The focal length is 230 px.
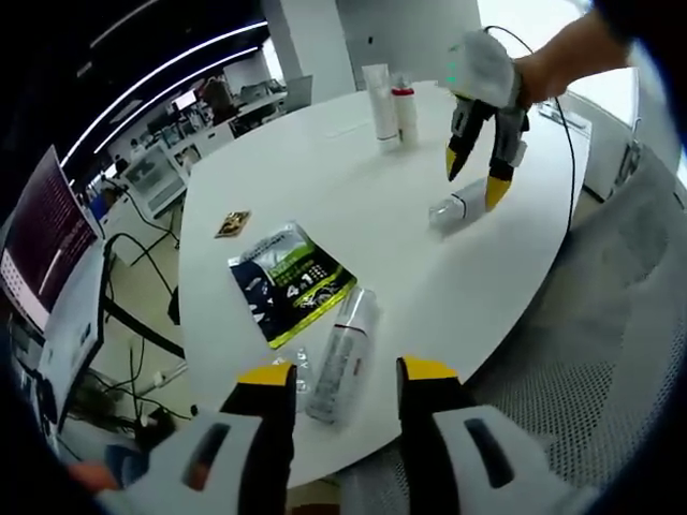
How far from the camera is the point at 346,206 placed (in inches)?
13.17

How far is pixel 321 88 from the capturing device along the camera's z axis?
2.307 metres

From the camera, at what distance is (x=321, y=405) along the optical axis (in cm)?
14.8

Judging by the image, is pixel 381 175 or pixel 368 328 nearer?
pixel 368 328

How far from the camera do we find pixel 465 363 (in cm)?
16.7

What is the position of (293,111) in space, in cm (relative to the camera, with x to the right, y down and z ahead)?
(-54.8, -149.3, 191.0)

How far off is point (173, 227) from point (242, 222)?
2486 millimetres

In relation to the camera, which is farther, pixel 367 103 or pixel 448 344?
pixel 367 103

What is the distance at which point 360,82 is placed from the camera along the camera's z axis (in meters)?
2.730

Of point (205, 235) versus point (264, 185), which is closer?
point (205, 235)

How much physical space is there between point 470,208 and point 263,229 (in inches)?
12.08

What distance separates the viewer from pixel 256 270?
0.283 meters

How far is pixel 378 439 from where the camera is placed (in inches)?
5.60

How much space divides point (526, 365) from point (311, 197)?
14.97 inches

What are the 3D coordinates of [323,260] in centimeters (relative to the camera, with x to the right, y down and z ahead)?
(-2.9, 0.3, 27.1)

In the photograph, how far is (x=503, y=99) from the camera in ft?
0.427

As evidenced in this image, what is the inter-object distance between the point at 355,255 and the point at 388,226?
0.061 m

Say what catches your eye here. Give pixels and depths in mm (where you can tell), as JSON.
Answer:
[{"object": "small gold packet", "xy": [230, 223], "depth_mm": 377}, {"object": "monitor", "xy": [41, 241]}, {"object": "green sachet", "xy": [288, 280], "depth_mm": 262}]
